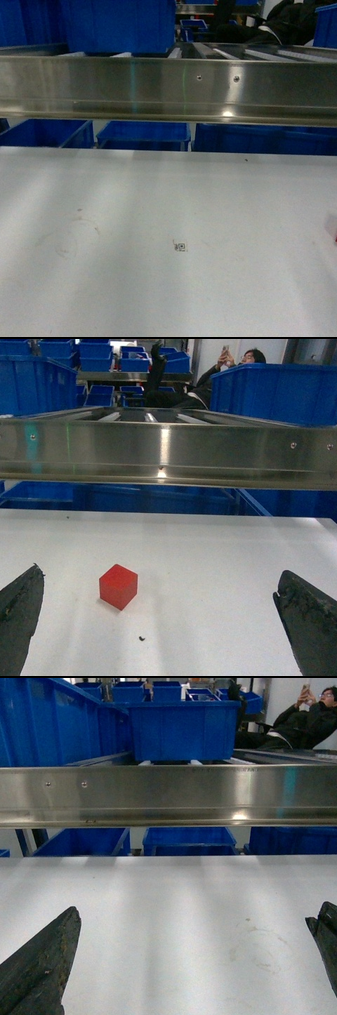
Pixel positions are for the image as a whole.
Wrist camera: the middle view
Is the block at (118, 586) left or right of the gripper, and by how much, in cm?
3.2 cm to the left.
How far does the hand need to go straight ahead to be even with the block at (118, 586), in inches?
Roughly 6.7 in.
